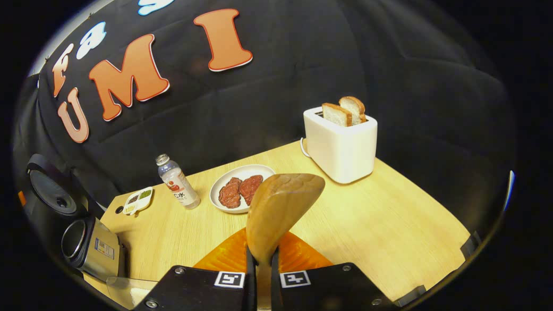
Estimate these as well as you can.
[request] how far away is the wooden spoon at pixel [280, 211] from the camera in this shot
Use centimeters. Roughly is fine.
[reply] 8 centimeters.
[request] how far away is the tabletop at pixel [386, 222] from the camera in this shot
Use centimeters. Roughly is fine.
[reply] 27 centimeters.
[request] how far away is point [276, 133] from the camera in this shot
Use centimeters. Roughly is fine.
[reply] 70 centimeters.
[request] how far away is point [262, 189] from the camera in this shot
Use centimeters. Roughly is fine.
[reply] 9 centimeters.
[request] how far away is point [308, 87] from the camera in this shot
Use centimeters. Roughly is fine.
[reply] 63 centimeters.
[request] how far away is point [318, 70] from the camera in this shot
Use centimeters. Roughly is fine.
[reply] 60 centimeters.
